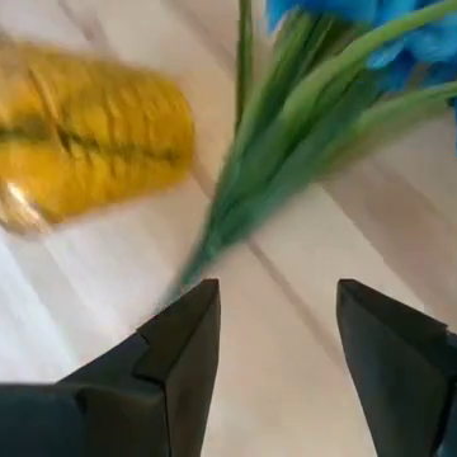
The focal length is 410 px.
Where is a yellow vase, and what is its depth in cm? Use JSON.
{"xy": [93, 150], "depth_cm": 14.5}
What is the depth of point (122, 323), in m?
0.262
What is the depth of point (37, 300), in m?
0.318
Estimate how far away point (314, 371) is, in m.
0.188
